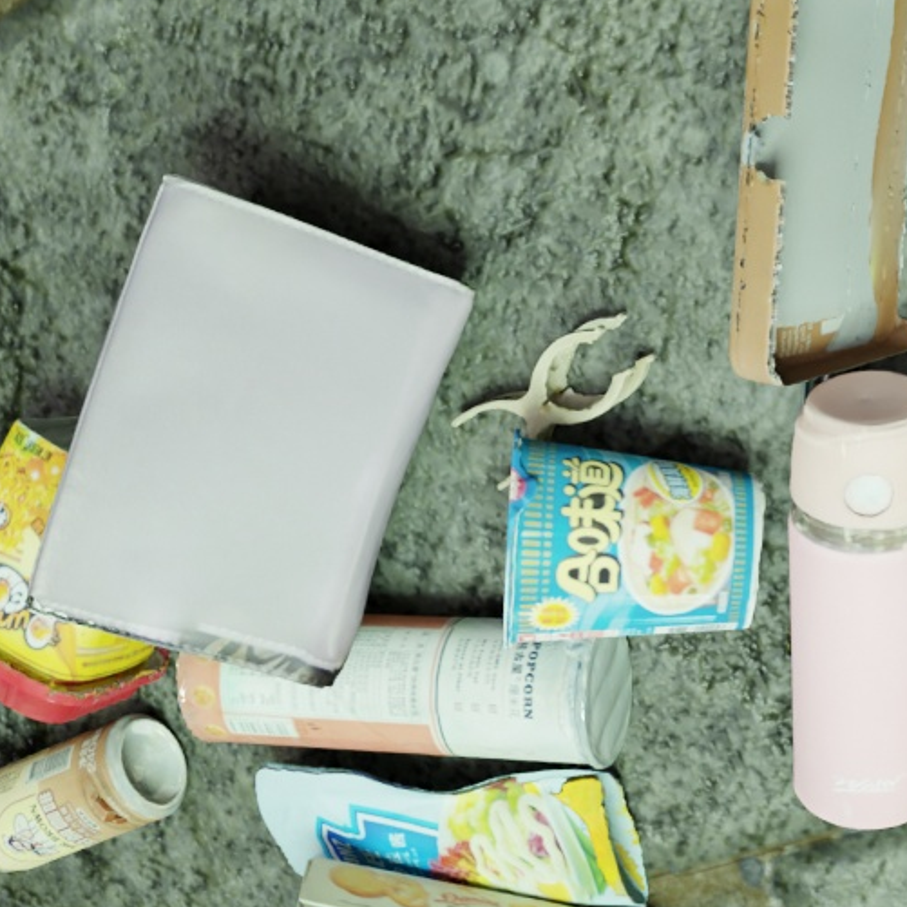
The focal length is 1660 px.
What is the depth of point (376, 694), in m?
0.775
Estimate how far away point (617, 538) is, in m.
0.686
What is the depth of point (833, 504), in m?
0.725
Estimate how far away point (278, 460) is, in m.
0.698
